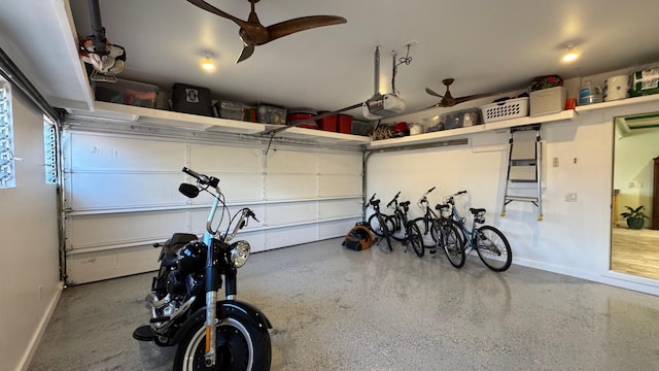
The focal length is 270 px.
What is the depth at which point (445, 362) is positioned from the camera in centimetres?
199

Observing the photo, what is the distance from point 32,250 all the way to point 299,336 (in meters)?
2.29

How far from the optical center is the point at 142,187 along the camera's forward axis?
3.86 meters

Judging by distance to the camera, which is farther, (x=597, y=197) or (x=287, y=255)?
(x=287, y=255)

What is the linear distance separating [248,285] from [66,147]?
2818 mm

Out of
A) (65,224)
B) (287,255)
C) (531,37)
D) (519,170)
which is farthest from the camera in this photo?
(287,255)

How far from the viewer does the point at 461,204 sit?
15.9 feet

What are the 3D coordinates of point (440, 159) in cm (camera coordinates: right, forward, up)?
(211, 517, 50)

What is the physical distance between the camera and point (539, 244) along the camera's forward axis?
13.2 feet

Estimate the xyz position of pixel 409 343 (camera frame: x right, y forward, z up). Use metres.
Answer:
(0.65, 2.21, -1.29)

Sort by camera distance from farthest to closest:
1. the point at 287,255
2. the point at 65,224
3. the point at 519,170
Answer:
the point at 287,255 → the point at 519,170 → the point at 65,224

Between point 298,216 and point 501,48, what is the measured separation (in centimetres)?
420

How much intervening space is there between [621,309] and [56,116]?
6.44 metres

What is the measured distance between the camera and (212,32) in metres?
2.44

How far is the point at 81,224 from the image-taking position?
11.4ft

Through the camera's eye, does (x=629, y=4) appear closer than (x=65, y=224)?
Yes

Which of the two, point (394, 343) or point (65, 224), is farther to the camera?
point (65, 224)

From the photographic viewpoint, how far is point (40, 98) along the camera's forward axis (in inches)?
95.3

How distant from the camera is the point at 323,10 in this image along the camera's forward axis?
2.17 metres

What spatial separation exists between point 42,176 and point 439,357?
12.8 ft

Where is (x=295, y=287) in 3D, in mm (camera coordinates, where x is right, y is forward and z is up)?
(-434, 3406, -1275)

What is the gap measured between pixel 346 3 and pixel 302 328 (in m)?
2.72

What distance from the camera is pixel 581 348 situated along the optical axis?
84.5 inches
